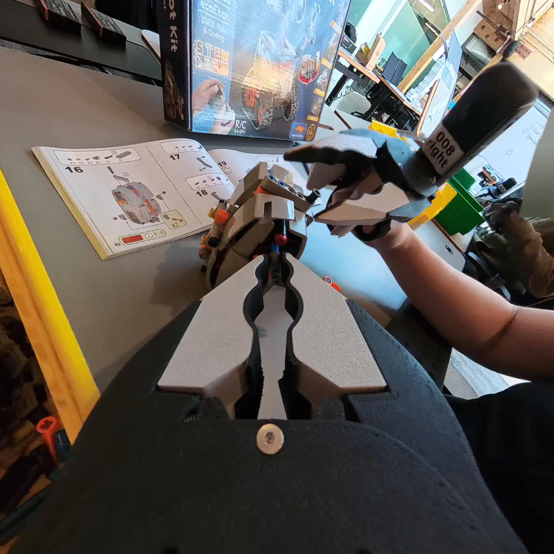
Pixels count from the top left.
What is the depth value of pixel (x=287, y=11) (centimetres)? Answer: 31.8
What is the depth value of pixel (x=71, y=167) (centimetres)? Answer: 21.4
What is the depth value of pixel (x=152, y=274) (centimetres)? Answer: 20.5
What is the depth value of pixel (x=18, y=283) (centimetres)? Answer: 9.7
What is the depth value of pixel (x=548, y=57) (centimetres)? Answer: 457.5
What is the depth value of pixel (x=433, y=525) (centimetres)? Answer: 3.9
